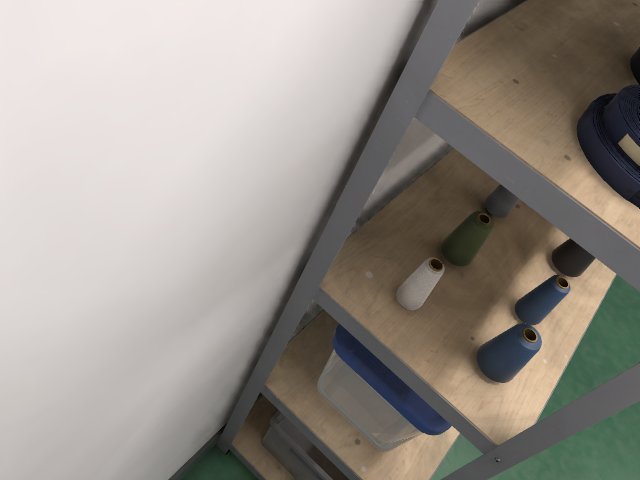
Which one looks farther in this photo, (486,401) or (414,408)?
(414,408)

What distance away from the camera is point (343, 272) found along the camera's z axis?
995 millimetres

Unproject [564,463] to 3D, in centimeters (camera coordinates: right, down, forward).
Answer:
(86.1, 78.7, 200.2)

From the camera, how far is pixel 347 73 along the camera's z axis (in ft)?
1.870

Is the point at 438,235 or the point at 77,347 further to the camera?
the point at 438,235

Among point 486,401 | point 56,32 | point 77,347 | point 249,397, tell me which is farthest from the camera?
point 249,397

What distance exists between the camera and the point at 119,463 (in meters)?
0.951

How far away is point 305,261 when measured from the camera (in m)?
1.005

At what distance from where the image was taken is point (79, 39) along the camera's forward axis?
278 mm

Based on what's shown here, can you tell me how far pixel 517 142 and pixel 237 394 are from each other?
104.2 centimetres

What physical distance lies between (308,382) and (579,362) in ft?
4.818

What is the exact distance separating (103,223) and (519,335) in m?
0.682

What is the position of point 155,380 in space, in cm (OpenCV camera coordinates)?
(-22.6, 19.3, 78.2)

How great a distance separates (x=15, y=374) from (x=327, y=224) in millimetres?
498

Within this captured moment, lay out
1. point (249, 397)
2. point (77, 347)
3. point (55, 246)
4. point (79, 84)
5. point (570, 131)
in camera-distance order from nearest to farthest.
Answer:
point (79, 84), point (55, 246), point (77, 347), point (570, 131), point (249, 397)

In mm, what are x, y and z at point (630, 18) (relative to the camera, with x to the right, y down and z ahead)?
(519, -370, 950)

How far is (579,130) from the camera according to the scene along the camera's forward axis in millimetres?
674

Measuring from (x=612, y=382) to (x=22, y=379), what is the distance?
0.638m

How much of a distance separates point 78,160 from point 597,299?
108.5 cm

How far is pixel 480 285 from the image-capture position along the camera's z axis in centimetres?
107.4

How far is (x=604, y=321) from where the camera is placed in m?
2.485

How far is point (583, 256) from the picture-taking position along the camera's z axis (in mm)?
1106

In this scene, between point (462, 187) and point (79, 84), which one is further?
point (462, 187)
